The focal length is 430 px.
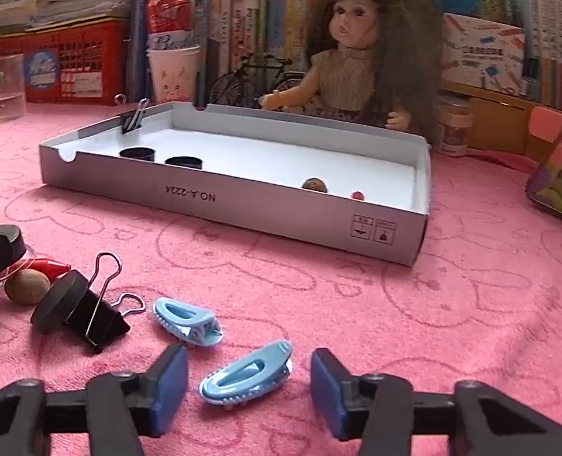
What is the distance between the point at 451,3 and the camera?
510 mm

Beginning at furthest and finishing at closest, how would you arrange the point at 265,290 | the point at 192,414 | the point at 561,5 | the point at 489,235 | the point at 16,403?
1. the point at 561,5
2. the point at 489,235
3. the point at 265,290
4. the point at 192,414
5. the point at 16,403

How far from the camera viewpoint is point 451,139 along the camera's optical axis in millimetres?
515

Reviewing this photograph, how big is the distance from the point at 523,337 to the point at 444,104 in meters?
0.373

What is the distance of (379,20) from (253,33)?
0.783 feet

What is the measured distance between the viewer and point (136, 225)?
0.909 feet

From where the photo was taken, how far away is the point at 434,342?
19.8 centimetres

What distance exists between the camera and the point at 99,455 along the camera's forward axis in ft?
0.192

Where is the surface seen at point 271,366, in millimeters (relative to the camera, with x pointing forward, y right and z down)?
(159, -3, 52)

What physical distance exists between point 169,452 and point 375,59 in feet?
1.565

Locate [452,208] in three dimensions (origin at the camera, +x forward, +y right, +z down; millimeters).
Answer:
(363, 151, -18)

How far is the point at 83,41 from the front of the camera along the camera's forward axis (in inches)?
25.49

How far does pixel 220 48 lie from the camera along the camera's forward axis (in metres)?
0.647

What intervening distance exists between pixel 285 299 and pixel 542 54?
0.529 meters

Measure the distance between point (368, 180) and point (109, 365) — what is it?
0.294 m

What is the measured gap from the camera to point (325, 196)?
259 millimetres

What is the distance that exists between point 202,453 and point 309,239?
0.163 metres

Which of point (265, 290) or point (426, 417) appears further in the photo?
point (265, 290)

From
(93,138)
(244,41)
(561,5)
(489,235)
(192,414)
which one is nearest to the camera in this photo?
(192,414)

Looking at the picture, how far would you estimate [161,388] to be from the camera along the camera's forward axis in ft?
0.315

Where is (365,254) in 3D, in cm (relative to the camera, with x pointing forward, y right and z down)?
(26.7, 5.2, 1.6)

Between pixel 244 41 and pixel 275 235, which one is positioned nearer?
pixel 275 235

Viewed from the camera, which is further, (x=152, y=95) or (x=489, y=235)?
(x=152, y=95)
